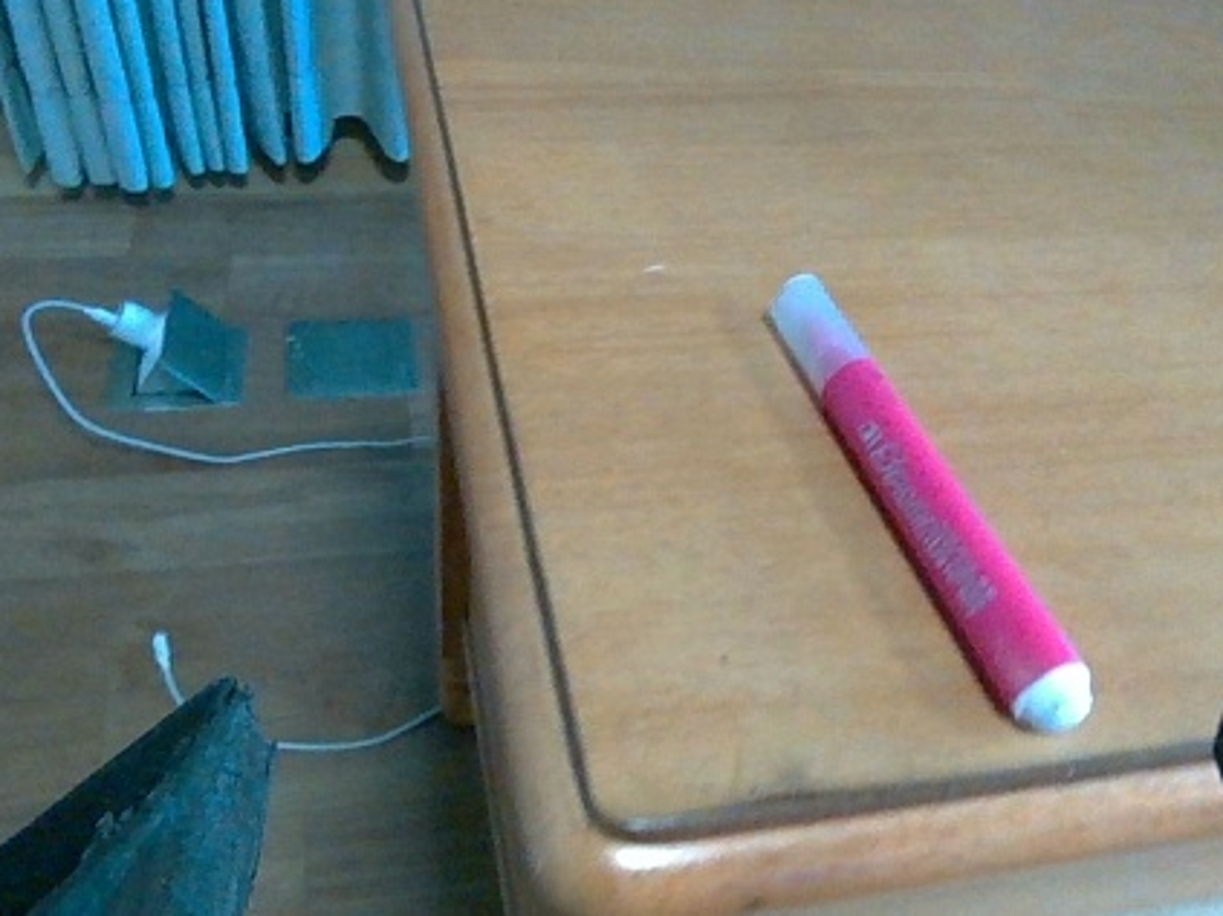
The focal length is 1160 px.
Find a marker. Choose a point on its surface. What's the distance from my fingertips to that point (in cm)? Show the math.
Where the fingertips would meet: pixel (732, 708), depth ≈ 10.2 cm
Marker: pixel (1024, 657), depth ≈ 22.0 cm
Ahead = object depth - fingertip depth = 22.0 - 10.2 = 11.8 cm
Right of the fingertips ≈ 6.8 cm
Down from the fingertips ≈ 1.2 cm
Total distance = √(ahead² + right² + down²) = √(11.8² + 6.8² + 1.2²) = 13.7 cm
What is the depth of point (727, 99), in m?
0.428
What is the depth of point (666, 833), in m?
0.202
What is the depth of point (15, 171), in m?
1.288
